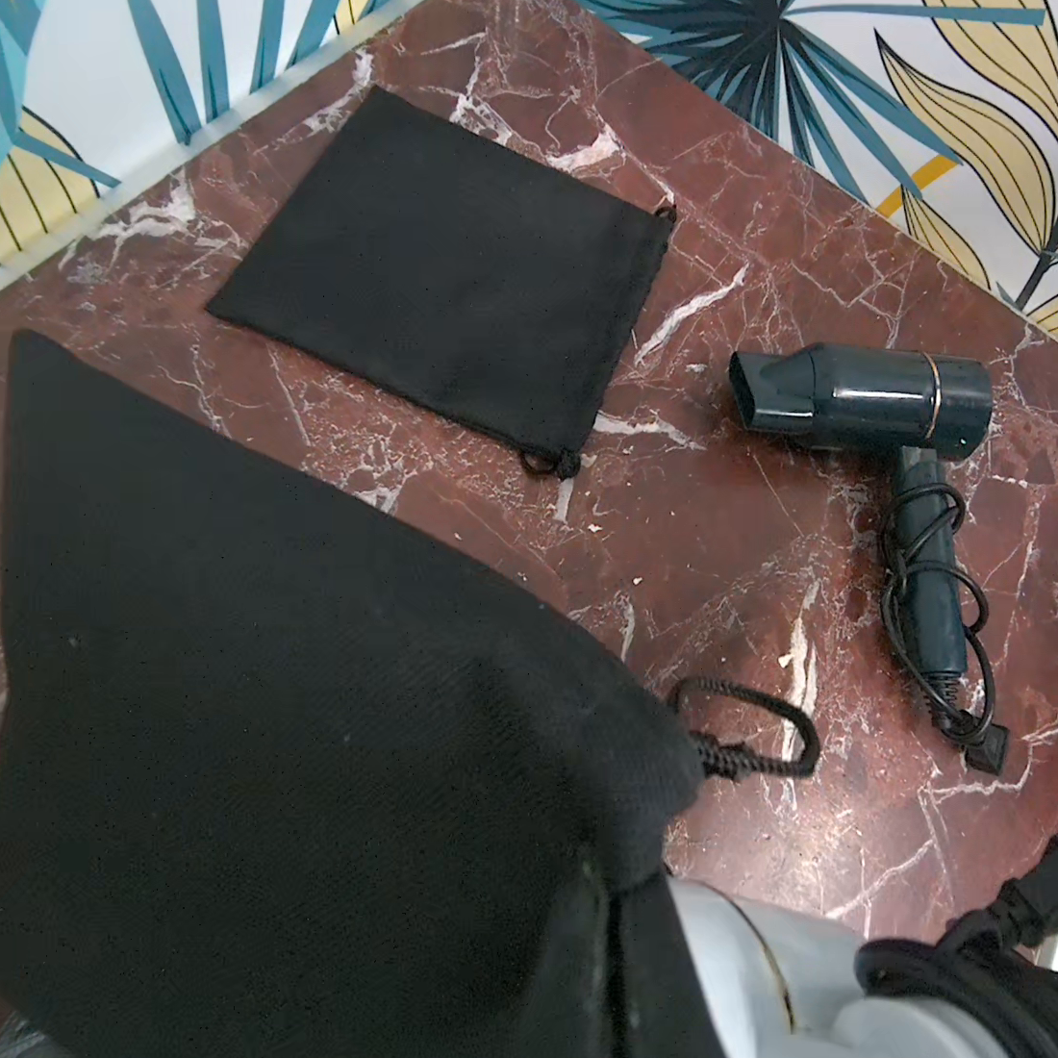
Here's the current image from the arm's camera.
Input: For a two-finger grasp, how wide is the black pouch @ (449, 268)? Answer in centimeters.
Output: Approximately 25 centimeters.
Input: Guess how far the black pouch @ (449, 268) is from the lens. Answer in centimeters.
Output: Approximately 44 centimeters.
